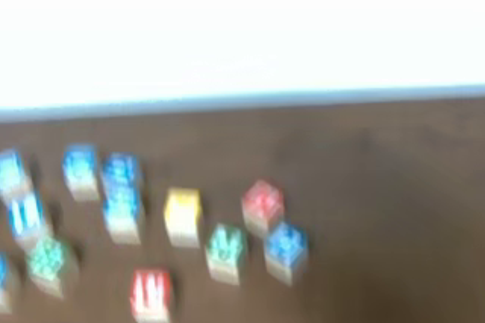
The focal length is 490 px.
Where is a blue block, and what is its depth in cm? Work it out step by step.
Pixel: (287, 244)
Edge pixels: (277, 260), (296, 228)
Size in pixels = √((296 − 277)² + (260 − 228)²) = 37 px
Physical size ≈ 3.5 cm
Depth = focal length × physical size / size in pixels = 490 × 3.5 / 37 = 46.4 cm
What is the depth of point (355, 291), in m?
0.451
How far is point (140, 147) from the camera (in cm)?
56.2
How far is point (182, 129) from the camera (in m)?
0.575
